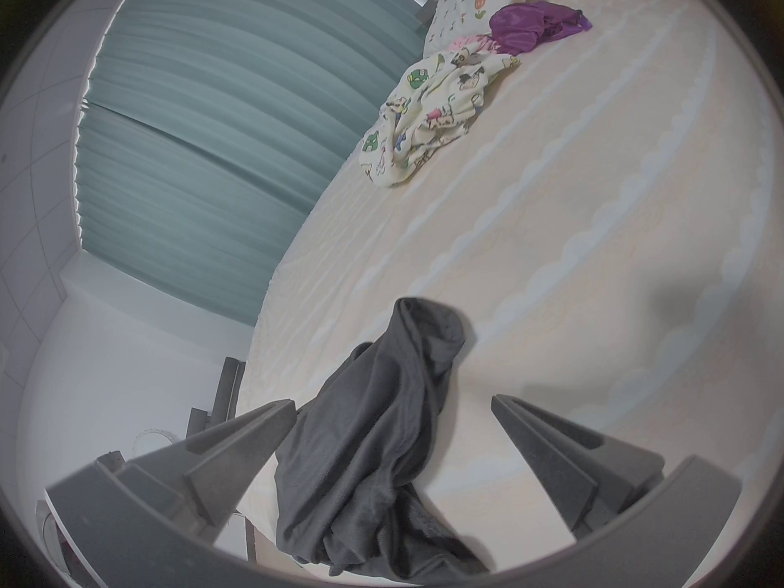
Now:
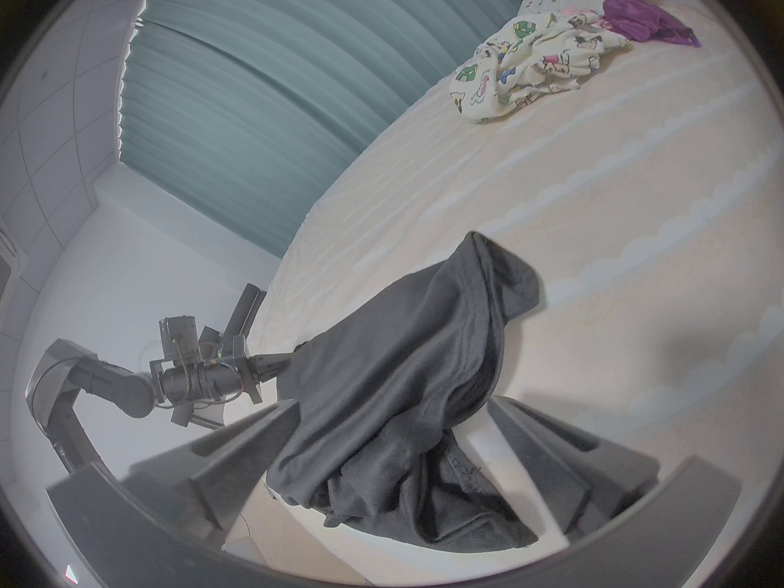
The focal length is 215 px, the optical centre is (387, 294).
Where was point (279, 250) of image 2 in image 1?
[251, 319]
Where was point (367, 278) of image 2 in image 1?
[320, 354]
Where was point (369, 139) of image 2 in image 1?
[313, 199]
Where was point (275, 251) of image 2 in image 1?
[247, 320]
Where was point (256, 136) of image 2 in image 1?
[208, 212]
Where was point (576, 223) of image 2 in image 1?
[457, 293]
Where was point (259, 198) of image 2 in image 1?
[221, 271]
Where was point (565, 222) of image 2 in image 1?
[448, 294]
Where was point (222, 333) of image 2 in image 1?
[210, 412]
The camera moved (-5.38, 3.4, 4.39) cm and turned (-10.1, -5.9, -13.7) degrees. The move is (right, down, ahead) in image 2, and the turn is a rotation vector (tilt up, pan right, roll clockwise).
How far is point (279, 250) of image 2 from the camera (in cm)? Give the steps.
In image 1: (251, 319)
Lens distortion: too large to triangulate
Estimated depth ≈ 238.1 cm
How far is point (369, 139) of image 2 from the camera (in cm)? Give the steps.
In image 1: (313, 199)
Lens distortion: too large to triangulate
Estimated depth ≈ 132.9 cm
